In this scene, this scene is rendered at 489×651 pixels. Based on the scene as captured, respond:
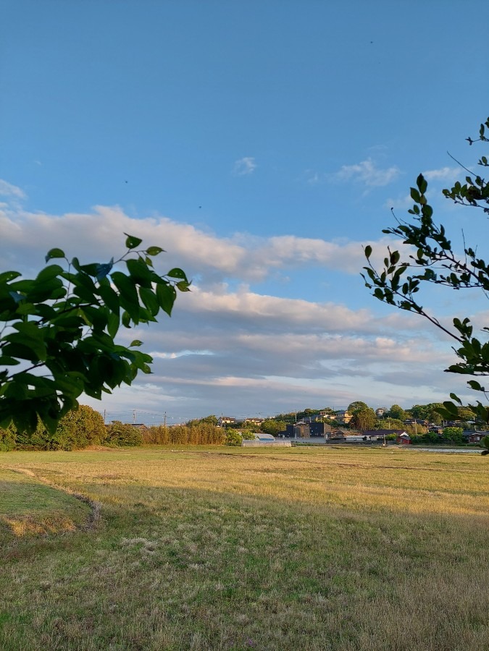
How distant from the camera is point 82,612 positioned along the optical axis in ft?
24.5

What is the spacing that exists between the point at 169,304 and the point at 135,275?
164 millimetres

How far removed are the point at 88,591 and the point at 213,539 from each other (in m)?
4.94

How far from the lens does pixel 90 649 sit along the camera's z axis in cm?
612

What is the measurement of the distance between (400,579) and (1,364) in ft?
34.5

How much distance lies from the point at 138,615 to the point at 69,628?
1.06m

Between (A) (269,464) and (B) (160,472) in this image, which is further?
(A) (269,464)

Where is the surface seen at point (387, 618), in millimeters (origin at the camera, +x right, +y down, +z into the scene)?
(2224, 4543, 7023)

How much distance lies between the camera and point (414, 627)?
21.9 feet

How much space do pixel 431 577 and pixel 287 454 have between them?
6593 cm

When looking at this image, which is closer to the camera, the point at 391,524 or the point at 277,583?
the point at 277,583

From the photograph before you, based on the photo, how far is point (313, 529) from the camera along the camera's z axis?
566 inches

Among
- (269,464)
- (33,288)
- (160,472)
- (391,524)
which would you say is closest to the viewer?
(33,288)

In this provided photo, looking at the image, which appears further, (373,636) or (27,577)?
(27,577)

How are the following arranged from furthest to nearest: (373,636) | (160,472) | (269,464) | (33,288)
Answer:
1. (269,464)
2. (160,472)
3. (373,636)
4. (33,288)

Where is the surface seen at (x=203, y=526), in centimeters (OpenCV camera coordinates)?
(-130, 635, 1427)

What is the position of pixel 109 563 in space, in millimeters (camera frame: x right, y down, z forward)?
(-3074, 5400, 10281)

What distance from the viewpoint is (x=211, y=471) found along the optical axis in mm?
36500

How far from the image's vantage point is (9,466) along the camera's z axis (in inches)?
1459

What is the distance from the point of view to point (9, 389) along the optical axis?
1.50 meters

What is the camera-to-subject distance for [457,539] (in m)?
13.5

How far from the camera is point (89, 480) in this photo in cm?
2633

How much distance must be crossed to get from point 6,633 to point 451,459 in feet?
209
